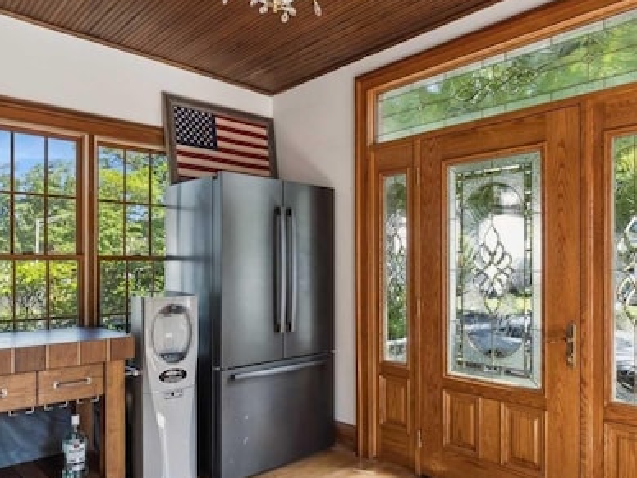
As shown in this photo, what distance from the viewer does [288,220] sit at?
381 cm

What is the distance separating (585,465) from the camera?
2.68m

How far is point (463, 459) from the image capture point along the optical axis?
3241 millimetres

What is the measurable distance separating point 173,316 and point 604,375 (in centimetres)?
251

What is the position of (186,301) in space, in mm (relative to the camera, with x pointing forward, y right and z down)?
(3336, -847, 407)

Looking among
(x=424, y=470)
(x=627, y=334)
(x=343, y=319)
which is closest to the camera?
(x=627, y=334)

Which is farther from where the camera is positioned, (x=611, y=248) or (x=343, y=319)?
(x=343, y=319)

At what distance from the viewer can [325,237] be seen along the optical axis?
4104mm

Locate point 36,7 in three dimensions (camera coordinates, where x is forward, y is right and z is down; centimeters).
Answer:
(340, -176, -144)

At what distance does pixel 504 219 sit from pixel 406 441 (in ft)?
5.57

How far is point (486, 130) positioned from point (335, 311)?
5.86 ft

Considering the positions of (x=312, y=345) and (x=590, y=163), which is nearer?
(x=590, y=163)

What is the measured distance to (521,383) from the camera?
9.86 ft

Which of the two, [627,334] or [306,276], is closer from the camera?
[627,334]

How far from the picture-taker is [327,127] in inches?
172

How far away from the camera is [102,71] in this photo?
12.7ft

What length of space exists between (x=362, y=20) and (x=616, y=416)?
282 cm

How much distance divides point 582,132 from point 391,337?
185 cm

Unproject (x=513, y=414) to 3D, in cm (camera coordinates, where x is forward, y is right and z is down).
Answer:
(302, 116, 105)

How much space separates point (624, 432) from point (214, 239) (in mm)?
2636

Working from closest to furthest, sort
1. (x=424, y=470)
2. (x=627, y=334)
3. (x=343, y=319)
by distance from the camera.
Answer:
(x=627, y=334), (x=424, y=470), (x=343, y=319)

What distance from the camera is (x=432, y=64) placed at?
3585 millimetres

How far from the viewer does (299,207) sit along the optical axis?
3.93 meters
